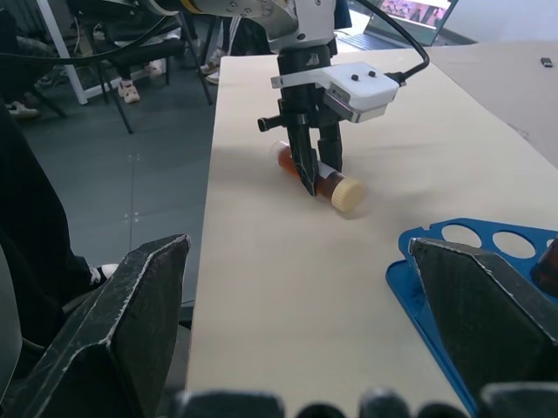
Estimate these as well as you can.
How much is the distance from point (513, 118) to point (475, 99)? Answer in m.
About 0.065 meters.
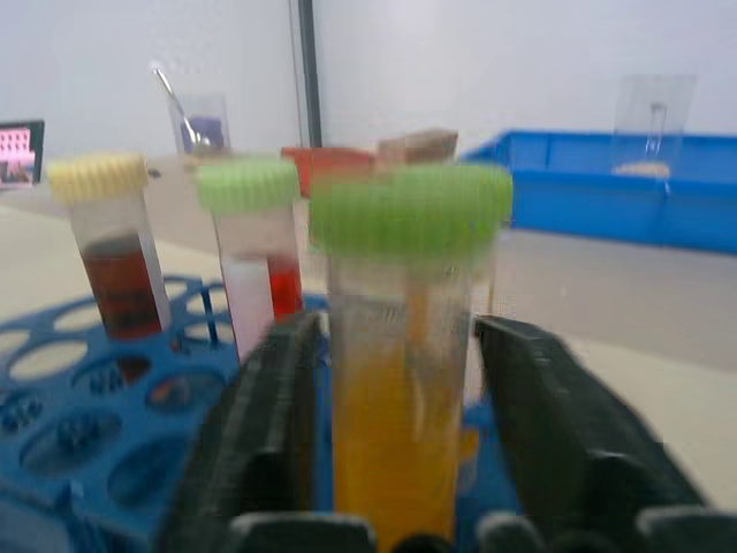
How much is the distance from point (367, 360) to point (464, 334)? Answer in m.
About 0.019 meters.
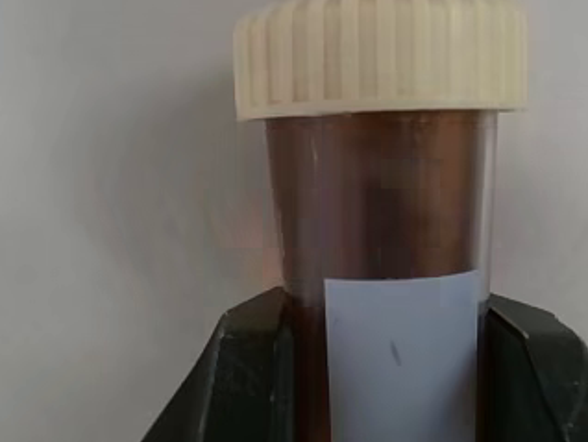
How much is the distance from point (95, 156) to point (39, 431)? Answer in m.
About 0.042 meters.
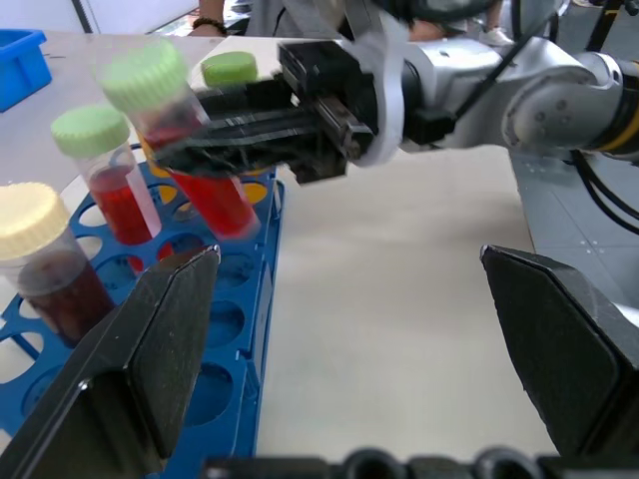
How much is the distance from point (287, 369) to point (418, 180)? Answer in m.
About 0.200 meters.
